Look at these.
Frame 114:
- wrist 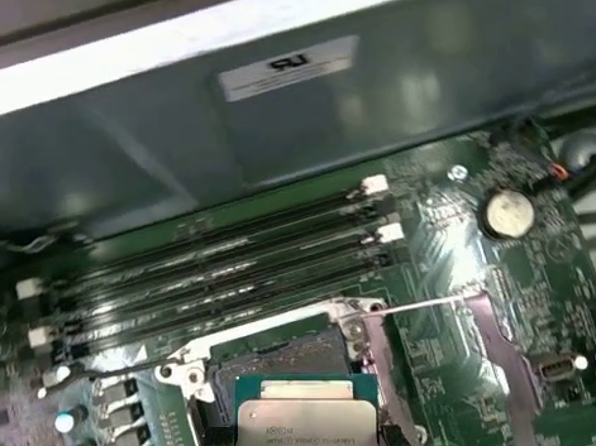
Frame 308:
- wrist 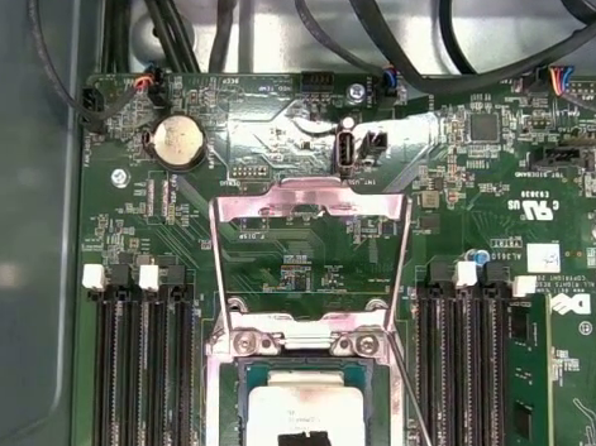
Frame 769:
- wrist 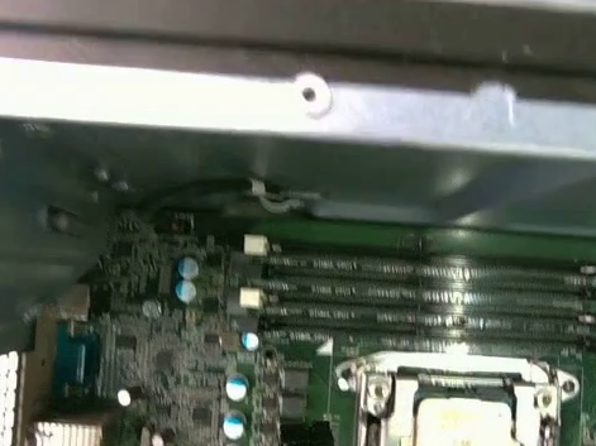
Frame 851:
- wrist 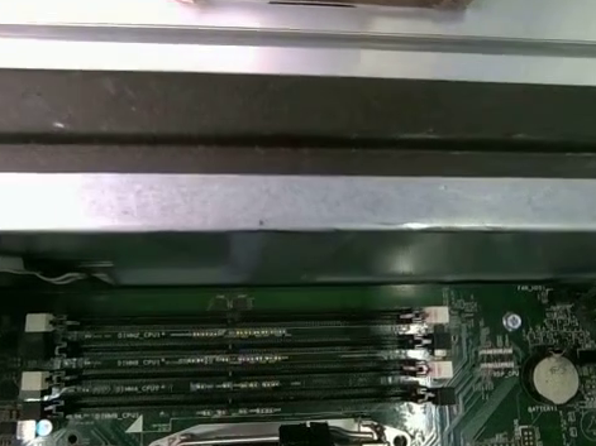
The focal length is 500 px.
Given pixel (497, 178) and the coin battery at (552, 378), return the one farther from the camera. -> coin battery at (552, 378)
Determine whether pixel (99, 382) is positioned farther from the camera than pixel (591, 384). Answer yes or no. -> No
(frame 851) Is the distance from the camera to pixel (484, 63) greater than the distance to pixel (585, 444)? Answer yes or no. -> Yes
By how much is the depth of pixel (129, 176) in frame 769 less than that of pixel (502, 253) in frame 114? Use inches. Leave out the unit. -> 3.0
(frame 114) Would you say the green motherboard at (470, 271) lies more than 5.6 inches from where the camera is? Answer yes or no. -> Yes
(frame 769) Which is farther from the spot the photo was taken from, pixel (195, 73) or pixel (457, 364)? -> pixel (457, 364)
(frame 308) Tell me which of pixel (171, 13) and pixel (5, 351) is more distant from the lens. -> pixel (171, 13)
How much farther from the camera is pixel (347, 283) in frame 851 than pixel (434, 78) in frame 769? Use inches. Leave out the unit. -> 5.6
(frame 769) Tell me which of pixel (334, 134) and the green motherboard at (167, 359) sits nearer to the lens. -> pixel (334, 134)
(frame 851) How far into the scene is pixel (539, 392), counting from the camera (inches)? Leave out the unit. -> 8.0
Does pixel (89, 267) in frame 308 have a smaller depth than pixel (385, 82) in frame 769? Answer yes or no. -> No
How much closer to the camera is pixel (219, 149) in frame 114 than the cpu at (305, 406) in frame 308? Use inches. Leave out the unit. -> 1.1
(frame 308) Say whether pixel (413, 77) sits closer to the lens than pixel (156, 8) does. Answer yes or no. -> Yes
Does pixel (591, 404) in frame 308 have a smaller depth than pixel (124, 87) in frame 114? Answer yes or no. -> No
